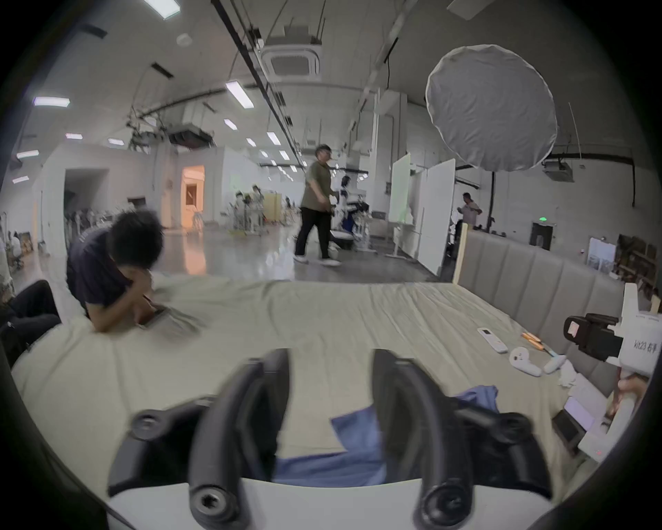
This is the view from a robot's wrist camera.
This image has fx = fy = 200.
Which is farther away in this picture, the spot at (x=250, y=224) or the spot at (x=337, y=147)?
A) the spot at (x=250, y=224) B) the spot at (x=337, y=147)
B)
From the camera's point of view, is the spot at (x=218, y=202) more than 10 meters away?
A) Yes B) No
B)
Could you check which is nearer to the camera, the spot at (x=336, y=114) or the spot at (x=419, y=322)?
A) the spot at (x=419, y=322) B) the spot at (x=336, y=114)
A)
Tell me how far it is between the spot at (x=419, y=322) and the spot at (x=440, y=277).
A) 2.60 meters B) 0.57 meters C) 1.56 meters D) 0.94 meters
A)
